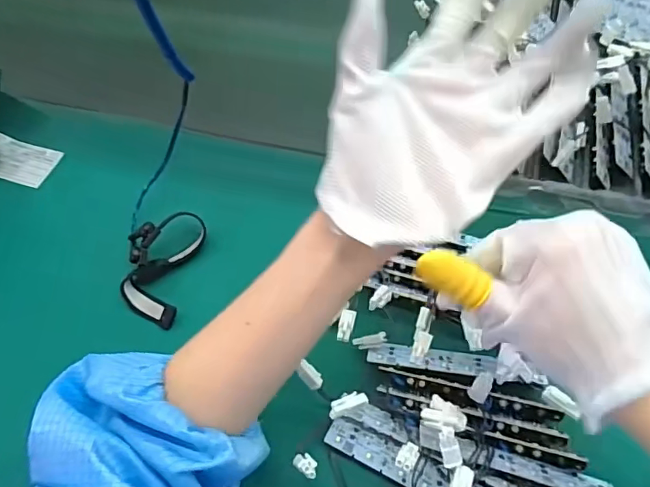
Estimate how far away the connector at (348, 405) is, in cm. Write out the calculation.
Edge pixels: (328, 415), (367, 395)
Actual size ≈ 2.7 cm
Size in the image = sqrt((367 - 328)^2 + (415 - 395)^2) = 44 px
Focal length ≈ 510 px
Distance = focal length * actual size / size in the image = 510 * 2.7 / 44 = 31.3 cm
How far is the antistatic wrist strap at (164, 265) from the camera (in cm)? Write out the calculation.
Edge pixels: (185, 211), (144, 318)
Actual size ≈ 10.1 cm
Size in the image = sqrt((185 - 144)^2 + (318 - 211)^2) = 115 px
Distance = focal length * actual size / size in the image = 510 * 10.1 / 115 = 44.8 cm
